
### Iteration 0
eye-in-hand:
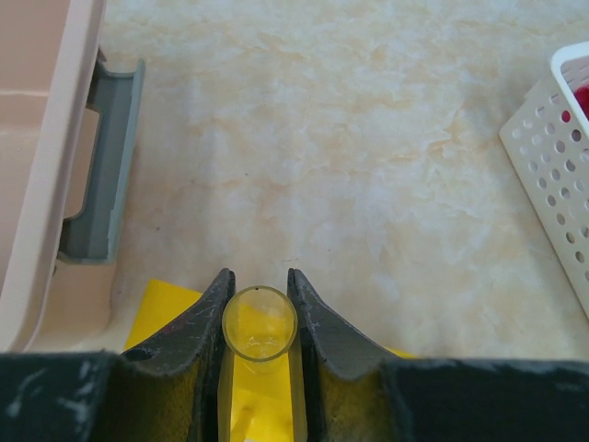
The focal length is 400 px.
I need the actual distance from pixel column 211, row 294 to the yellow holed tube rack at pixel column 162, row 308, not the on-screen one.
0.179 m.
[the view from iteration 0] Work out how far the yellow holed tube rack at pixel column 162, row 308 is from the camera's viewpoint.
0.275 m.
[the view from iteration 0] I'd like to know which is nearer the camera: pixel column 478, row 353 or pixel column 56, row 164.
Pixel column 56, row 164.

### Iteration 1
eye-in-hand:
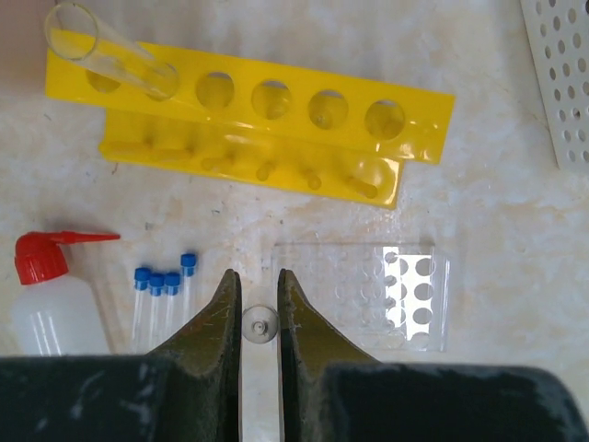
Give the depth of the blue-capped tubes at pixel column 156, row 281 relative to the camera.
0.323 m.
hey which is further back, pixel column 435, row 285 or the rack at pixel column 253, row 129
Pixel column 435, row 285.
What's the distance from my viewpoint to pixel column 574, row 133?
0.277 m.
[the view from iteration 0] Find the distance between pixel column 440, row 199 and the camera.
0.325 m.
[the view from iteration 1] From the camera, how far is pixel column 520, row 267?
0.328 m.

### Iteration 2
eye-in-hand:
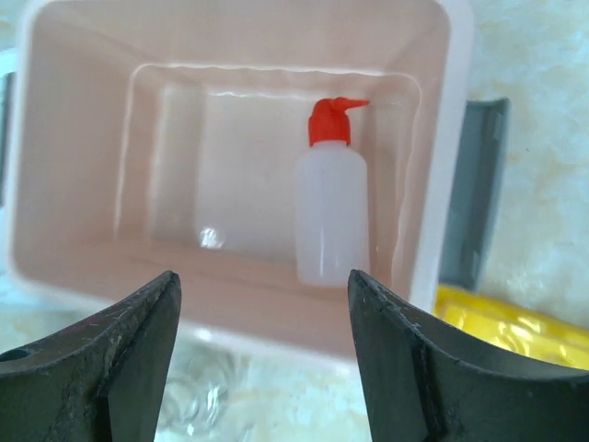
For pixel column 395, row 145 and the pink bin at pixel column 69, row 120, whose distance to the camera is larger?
Pixel column 395, row 145.
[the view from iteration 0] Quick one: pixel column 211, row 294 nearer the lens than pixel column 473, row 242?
Yes.

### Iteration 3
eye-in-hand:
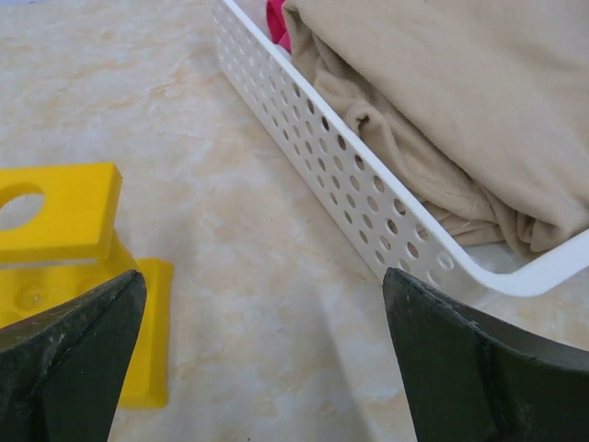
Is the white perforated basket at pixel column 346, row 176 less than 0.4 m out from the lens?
Yes.
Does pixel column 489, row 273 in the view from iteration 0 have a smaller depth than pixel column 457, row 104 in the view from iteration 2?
No.
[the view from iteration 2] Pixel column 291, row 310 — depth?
0.280 m.
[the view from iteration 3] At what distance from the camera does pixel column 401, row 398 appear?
0.196 m.
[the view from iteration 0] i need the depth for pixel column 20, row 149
0.313 m.
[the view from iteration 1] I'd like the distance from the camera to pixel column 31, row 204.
0.323 m.
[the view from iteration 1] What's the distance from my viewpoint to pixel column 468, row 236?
0.324 m.
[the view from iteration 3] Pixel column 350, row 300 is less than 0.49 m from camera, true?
Yes.
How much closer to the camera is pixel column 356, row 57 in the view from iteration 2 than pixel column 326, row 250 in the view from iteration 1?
0.046 m.
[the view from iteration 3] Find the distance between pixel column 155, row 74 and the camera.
0.334 m.
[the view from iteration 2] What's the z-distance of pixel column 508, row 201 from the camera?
0.326 m.
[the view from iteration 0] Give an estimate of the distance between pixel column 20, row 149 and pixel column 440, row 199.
0.344 m.
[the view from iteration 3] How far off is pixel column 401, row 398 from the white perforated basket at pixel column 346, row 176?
0.113 m.
